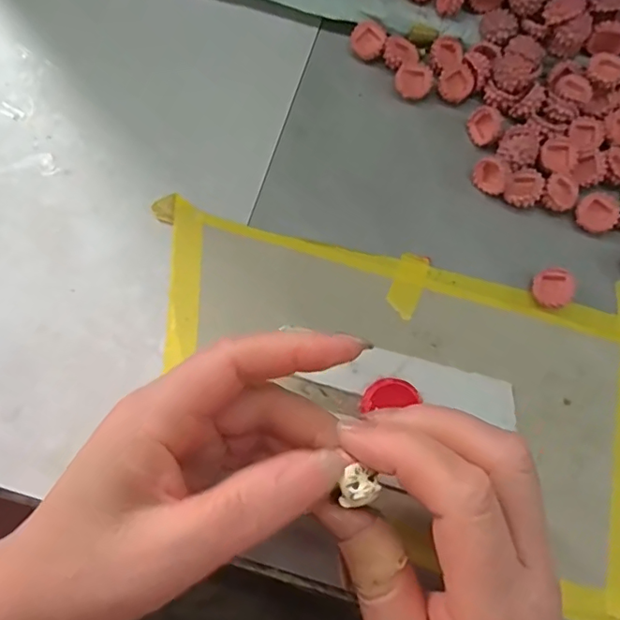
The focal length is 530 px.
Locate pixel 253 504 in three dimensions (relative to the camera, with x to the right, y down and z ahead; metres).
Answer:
(-0.017, 0.060, 0.162)

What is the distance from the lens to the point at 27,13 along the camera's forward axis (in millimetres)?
309

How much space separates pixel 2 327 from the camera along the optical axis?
0.818 feet

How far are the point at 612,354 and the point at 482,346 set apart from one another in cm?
6.2

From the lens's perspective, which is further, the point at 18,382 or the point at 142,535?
the point at 18,382

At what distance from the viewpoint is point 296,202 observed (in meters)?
0.276

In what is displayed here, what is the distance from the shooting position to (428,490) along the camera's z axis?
0.518 feet

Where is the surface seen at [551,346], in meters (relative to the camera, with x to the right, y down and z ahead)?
(0.116, 0.018, 0.253)

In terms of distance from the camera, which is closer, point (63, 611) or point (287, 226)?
point (63, 611)

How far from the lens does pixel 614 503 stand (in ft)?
0.774

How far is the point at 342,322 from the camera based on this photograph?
255 mm

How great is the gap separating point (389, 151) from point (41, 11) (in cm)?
22.0

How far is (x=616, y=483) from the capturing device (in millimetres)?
239

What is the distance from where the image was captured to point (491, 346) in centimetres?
25.2

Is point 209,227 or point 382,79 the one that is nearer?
point 209,227

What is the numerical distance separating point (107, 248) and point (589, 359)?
0.792 feet

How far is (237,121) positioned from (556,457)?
23.4 cm

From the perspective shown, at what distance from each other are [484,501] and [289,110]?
226mm

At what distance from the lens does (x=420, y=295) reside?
260 millimetres

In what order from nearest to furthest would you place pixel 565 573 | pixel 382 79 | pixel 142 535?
1. pixel 142 535
2. pixel 565 573
3. pixel 382 79

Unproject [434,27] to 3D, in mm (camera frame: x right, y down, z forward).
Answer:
(70, -159, 296)

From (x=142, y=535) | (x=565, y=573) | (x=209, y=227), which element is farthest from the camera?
(x=209, y=227)

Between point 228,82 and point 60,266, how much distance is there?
13.6 centimetres
